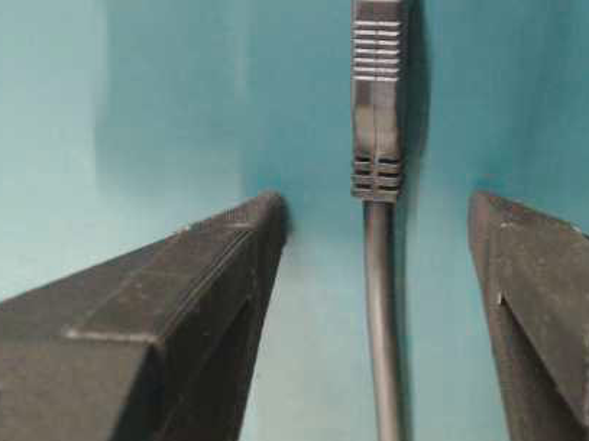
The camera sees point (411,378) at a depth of 17.4 cm.
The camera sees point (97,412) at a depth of 8.5 cm.
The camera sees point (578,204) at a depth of 15.7 cm.
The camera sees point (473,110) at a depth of 15.2 cm.
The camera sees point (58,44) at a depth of 15.5 cm.
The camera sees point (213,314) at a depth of 11.8 cm.
